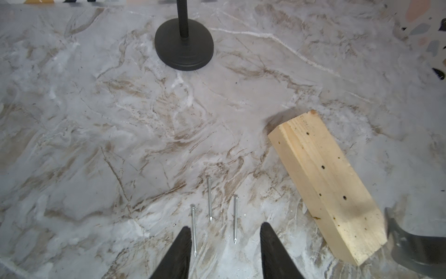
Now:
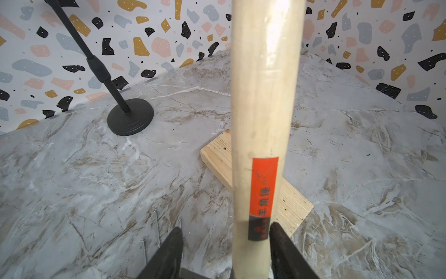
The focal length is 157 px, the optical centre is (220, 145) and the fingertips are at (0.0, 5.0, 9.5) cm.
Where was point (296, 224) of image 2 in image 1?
[374, 248]
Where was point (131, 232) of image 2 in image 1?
[179, 194]
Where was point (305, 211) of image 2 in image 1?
[385, 237]
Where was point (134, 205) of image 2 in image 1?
[184, 163]
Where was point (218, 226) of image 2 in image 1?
[276, 217]
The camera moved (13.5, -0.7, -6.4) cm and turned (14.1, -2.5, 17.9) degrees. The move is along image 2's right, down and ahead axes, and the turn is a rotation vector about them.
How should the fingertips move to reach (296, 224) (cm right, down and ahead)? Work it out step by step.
Match in image 1: (374, 248)
Lens distortion: small
Without the rotation = (374, 248) rotated by (-14.1, 2.5, -17.9) degrees = (456, 249)
Disparity in x = 456 - 296 = 160 px
Pixels from centre = 456 - 220 = 236 px
Depth = (focal length * move right - pixels from centre * move ahead) / disparity = (157 * 13.5 - 236 * (-6.4)) / 160 = (2119.5 - (-1510.4)) / 160 = 3629.9 / 160 = 22.7 cm
Right of the camera: about 11.0 cm
Down from the camera: about 10.7 cm
From the fingertips = (right, down, depth) - fingertips = (11.0, 10.7, 22.7) - (0.0, 5.0, 9.5) = (11.0, 5.7, 13.2) cm
Between the fingers? no
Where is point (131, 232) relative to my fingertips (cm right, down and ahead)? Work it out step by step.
Match in image 1: (179, 194)
Lens distortion: small
Without the rotation = (179, 194) rotated by (-14.1, 2.5, -17.9) degrees = (207, 251)
Disparity in x = 207 - 131 = 76 px
Pixels from centre = 207 - 220 = -13 px
Depth = (focal length * move right - pixels from centre * move ahead) / disparity = (157 * 13.5 - (-13) * (-6.4)) / 76 = (2119.5 - 83.2) / 76 = 2036.3 / 76 = 26.8 cm
Right of the camera: about -15.2 cm
Down from the camera: about 14.0 cm
From the fingertips = (right, down, depth) - fingertips = (-15.2, 14.0, 26.8) - (0.0, 5.0, 9.5) = (-15.2, 9.0, 17.3) cm
Between the fingers? no
